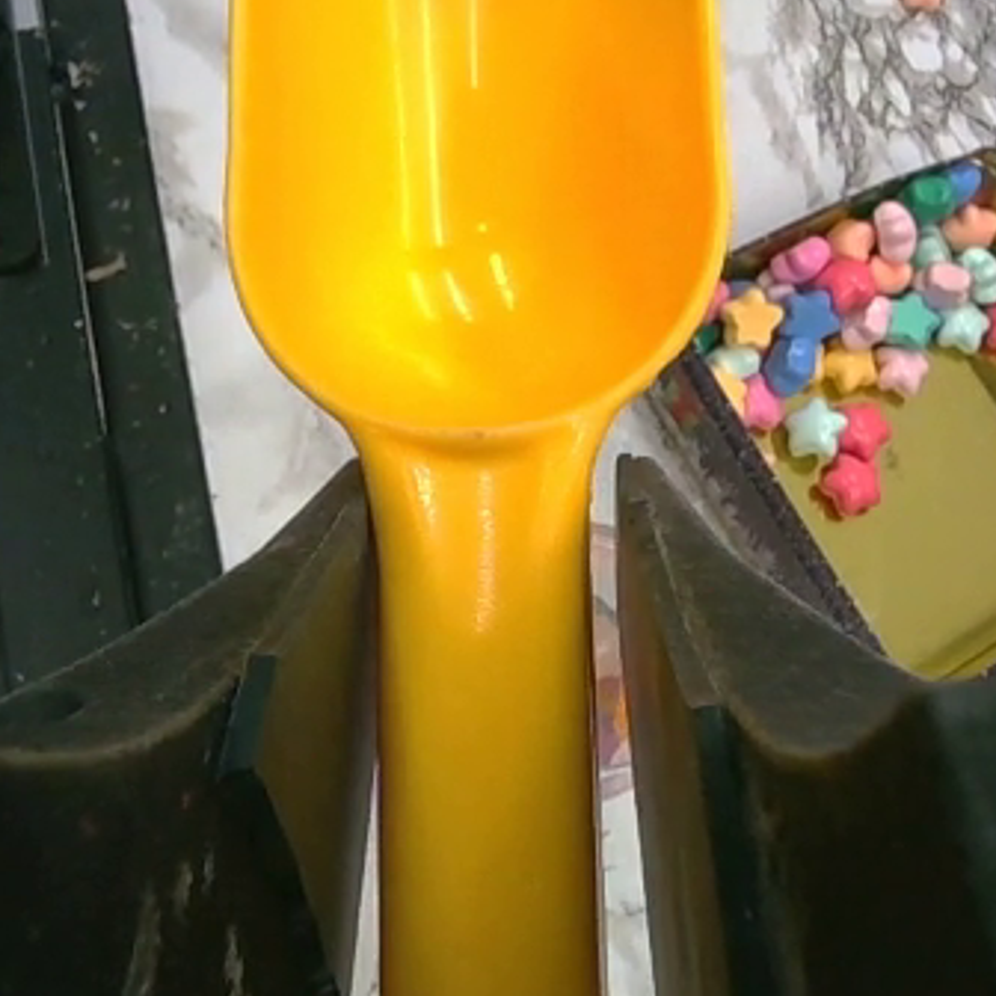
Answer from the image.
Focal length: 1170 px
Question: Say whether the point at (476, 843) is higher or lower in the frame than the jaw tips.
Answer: lower

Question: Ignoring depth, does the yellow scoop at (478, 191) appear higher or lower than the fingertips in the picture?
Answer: higher

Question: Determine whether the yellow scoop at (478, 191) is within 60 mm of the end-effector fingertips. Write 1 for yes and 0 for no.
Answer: 1

